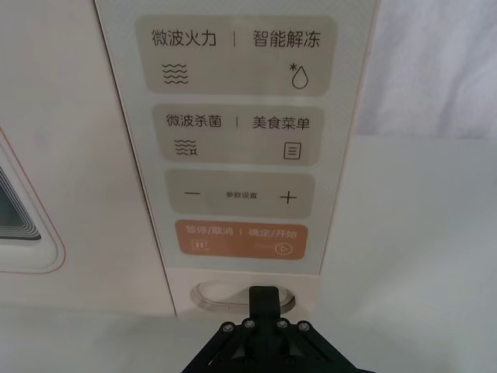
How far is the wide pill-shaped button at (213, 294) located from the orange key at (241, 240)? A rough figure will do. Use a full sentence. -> Measured point to point, the wide pill-shaped button and the orange key are 5 centimetres apart.
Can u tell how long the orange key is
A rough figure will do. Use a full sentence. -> The longest side of the orange key is approximately 6 centimetres.
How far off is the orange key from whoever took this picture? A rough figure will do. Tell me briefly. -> The scene depth at the orange key is 14 centimetres.
